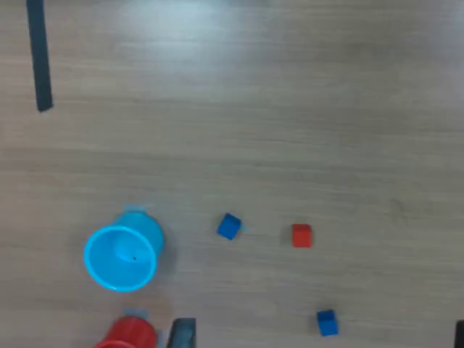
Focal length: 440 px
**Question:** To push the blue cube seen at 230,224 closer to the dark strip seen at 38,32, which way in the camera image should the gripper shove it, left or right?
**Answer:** Left.

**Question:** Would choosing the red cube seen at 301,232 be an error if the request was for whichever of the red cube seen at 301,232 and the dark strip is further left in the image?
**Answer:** Yes.

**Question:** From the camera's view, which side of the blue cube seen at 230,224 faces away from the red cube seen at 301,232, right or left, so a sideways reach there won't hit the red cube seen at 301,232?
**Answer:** Left.

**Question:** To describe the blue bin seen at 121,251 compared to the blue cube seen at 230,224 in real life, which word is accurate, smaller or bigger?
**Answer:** Bigger.

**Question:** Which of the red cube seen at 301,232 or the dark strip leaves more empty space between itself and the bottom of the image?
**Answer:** The dark strip.

